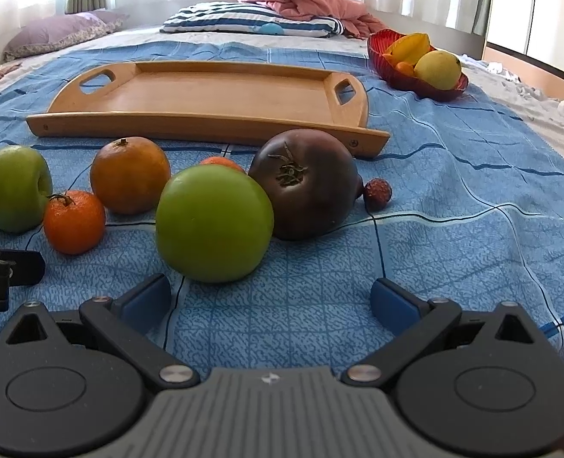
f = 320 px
| point-to-point distance the soft bed located at (468, 231)–the mid-frame green apple located at (214, 225) | 16.0cm |
| the point at (58, 82) z distance from camera | 39.0cm |
| viewer distance to the mid-frame green apple located at (214, 225) | 13.2cm |
| camera depth of the soft bed located at (468, 231) | 18.6cm |
| farther target (the point at (308, 36), the point at (253, 327)) | the point at (308, 36) |
| Distance (the point at (468, 334), the point at (182, 55)) | 67.3cm |
